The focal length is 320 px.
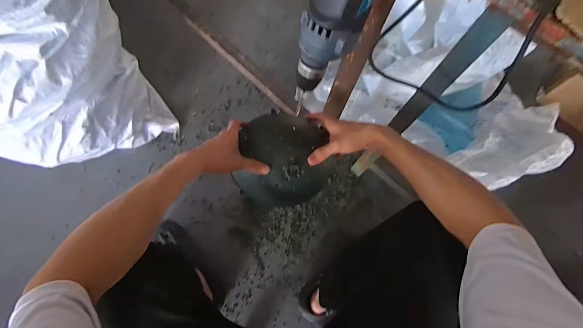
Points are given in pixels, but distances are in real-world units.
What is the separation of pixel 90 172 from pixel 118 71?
36.9cm

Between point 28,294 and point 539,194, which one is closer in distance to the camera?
point 28,294

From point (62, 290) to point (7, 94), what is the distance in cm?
53.7

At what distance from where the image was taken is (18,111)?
64.2 cm

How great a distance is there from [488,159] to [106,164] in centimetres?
108.7

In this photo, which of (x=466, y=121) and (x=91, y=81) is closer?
(x=91, y=81)

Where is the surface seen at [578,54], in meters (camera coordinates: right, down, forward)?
(0.306, -0.117, 0.345)

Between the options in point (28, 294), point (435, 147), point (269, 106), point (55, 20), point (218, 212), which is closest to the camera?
point (28, 294)

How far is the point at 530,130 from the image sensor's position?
2.570ft

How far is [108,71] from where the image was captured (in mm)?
791

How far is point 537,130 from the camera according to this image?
77.7 centimetres

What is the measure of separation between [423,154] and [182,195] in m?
0.752

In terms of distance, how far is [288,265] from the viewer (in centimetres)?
95.0

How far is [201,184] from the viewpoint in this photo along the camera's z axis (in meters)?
1.030

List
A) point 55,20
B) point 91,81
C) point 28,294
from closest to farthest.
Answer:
point 28,294, point 55,20, point 91,81

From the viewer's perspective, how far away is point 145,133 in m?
1.049

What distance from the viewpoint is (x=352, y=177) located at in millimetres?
1053

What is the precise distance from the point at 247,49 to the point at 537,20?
37.00 inches

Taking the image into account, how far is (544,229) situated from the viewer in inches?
46.99

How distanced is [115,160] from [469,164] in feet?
3.362

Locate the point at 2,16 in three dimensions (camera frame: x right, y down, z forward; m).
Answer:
(-0.463, -0.236, 0.495)

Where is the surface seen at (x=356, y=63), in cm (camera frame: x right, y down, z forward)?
(12.1, -19.0, 60.2)

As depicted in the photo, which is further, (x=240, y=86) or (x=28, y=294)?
(x=240, y=86)
